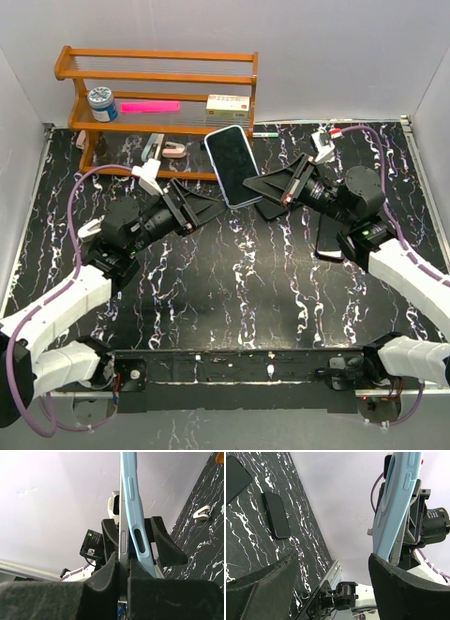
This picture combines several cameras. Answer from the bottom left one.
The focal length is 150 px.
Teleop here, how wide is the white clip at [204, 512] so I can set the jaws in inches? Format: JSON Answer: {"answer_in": 2}
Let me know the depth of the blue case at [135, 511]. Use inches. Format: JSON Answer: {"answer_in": 5}
